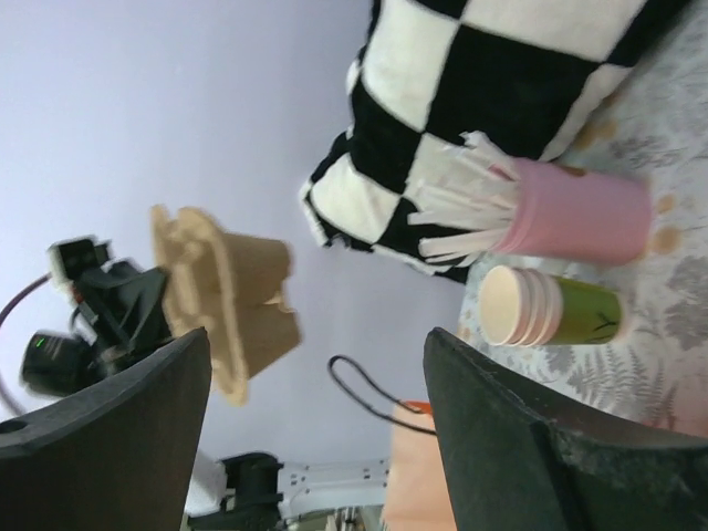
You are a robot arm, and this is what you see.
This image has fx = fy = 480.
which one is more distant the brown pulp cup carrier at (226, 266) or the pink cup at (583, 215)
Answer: The pink cup.
